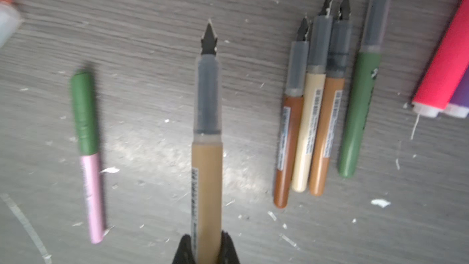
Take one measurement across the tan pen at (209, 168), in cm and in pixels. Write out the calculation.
True span ≈ 1.1 cm
Edges: (191, 168), (221, 168)
Apparent span = 221 - 191 = 30 px
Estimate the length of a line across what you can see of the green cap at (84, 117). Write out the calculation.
True span ≈ 5.8 cm
Edges: (81, 71), (87, 154)
Apparent span = sqrt((87 - 81)^2 + (154 - 71)^2) = 83 px
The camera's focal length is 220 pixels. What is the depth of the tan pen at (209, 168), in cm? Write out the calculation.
Distance from the camera = focal length * true span / apparent span = 220 * 1.1 / 30 = 8.1 cm
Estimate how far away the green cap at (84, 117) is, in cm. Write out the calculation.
Distance from the camera = focal length * true span / apparent span = 220 * 5.8 / 83 = 15.4 cm
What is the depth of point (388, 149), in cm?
15.7
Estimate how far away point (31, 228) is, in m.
0.212
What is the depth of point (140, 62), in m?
0.161
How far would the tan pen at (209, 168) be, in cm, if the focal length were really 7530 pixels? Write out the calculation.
Distance from the camera = focal length * true span / apparent span = 7530 * 1.1 / 30 = 276.1 cm
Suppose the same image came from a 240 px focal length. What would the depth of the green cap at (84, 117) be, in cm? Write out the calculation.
Distance from the camera = focal length * true span / apparent span = 240 * 5.8 / 83 = 16.8 cm
